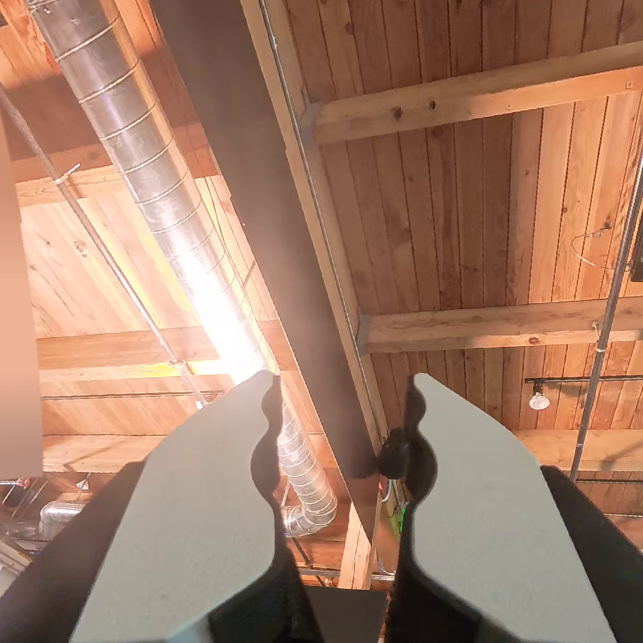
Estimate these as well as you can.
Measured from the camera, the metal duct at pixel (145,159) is 6.4 feet away.
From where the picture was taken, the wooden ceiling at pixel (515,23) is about 7.0 feet away.
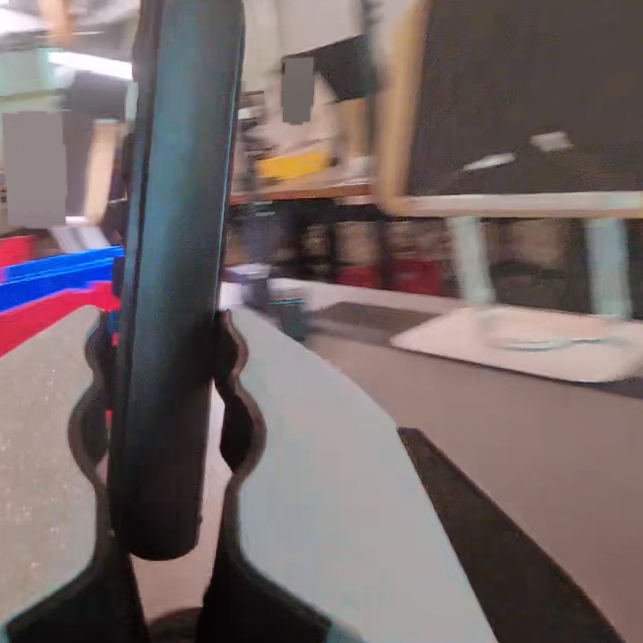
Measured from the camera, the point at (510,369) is 2.3 feet away.
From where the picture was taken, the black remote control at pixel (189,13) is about 0.4 feet away.
